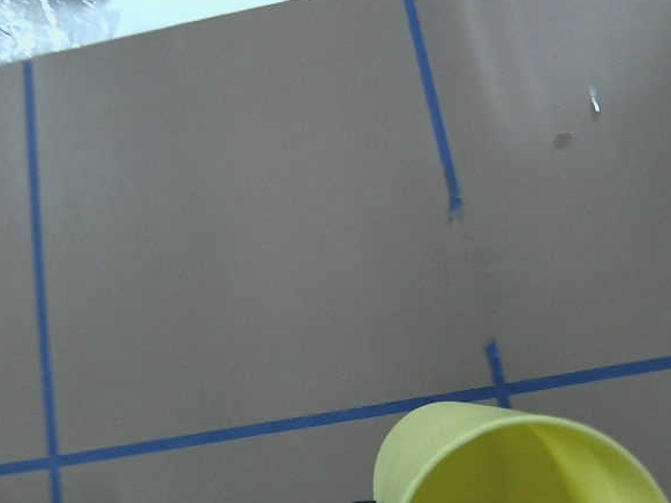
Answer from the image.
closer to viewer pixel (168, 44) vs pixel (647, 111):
Pixel (647, 111)
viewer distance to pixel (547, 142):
489 millimetres
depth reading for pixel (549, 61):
504 millimetres
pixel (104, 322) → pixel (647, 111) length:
549 millimetres
